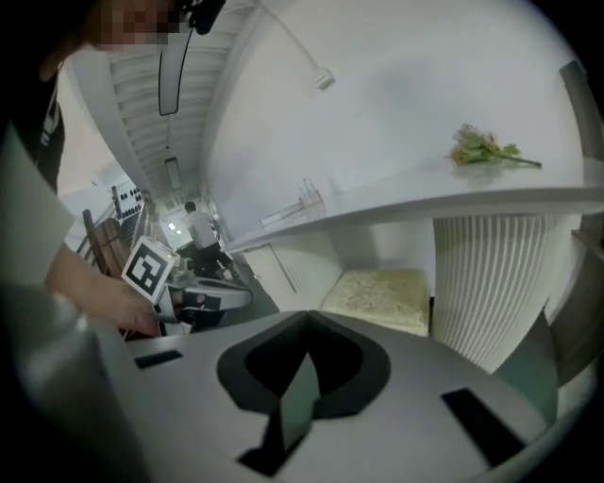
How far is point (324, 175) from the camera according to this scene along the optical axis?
30.25 inches

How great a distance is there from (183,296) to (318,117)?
88.5cm

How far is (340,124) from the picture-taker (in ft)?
1.850

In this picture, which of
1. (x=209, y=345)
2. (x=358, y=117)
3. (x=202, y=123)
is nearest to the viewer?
(x=209, y=345)

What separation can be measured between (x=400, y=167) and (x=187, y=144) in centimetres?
326.7

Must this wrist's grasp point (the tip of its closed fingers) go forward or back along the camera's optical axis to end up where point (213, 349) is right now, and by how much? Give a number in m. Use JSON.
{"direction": "back", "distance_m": 0.057}

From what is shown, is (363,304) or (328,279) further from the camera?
(328,279)

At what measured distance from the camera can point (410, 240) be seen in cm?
59.7

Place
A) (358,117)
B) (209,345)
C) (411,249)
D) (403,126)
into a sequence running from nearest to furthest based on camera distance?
(209,345), (403,126), (358,117), (411,249)

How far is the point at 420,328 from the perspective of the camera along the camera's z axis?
0.287 m

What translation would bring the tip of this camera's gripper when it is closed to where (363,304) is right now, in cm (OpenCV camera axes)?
(20.5, 16.2, 32.8)

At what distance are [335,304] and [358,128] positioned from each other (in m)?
0.755

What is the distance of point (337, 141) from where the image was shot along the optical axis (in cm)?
61.9

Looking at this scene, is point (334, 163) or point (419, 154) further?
point (334, 163)

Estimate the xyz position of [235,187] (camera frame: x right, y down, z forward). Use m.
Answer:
(-0.855, -0.656, 1.595)

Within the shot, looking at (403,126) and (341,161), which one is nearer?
(403,126)

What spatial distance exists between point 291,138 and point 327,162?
12.17 inches

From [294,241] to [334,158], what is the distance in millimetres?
496

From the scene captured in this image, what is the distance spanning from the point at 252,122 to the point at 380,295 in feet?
4.694

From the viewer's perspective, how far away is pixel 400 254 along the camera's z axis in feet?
2.165

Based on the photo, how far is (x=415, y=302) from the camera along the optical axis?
34.3cm

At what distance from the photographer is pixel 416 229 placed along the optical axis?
0.556 metres

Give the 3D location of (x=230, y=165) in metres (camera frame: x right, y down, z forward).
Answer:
(-0.875, -0.885, 1.458)

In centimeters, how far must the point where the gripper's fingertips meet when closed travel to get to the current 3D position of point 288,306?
56.2

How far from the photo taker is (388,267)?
0.742 metres

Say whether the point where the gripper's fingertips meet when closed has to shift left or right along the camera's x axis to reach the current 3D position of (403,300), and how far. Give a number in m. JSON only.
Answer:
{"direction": "right", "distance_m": 0.311}

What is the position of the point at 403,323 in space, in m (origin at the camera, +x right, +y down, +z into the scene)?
(0.273, 0.230, 0.316)
